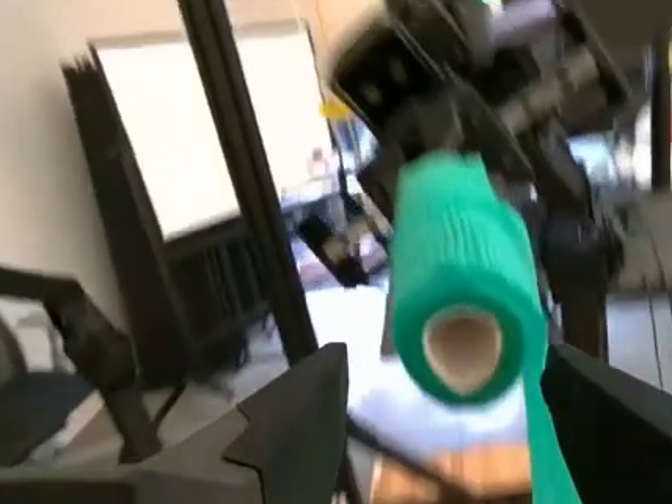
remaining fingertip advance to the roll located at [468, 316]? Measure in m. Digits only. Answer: 0.013
